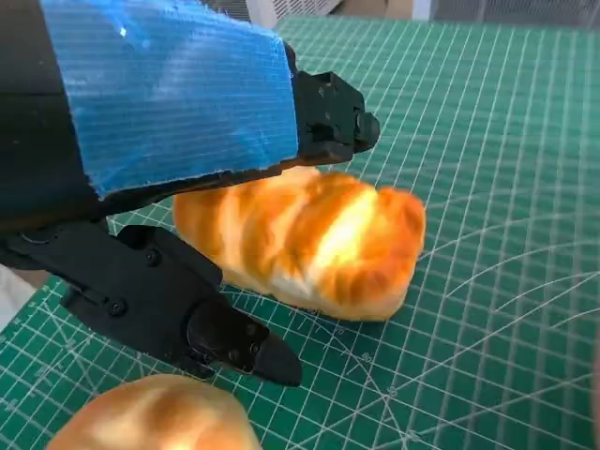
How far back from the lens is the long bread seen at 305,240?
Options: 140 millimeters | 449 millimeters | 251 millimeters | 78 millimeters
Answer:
140 millimeters
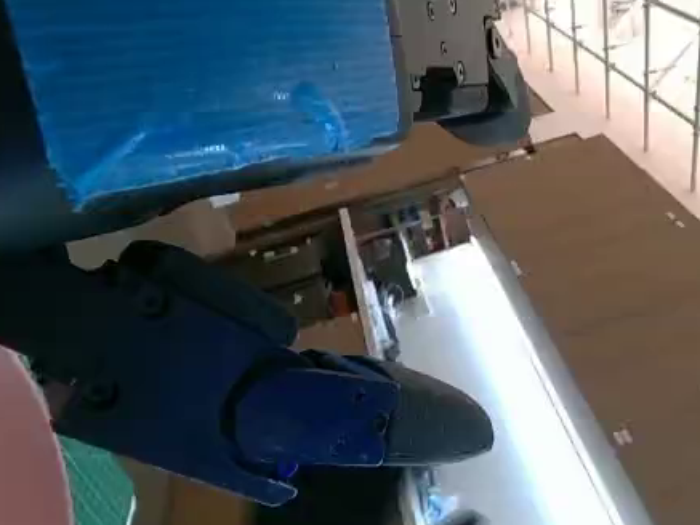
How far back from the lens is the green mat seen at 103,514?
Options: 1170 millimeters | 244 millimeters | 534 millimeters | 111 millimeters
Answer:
534 millimeters
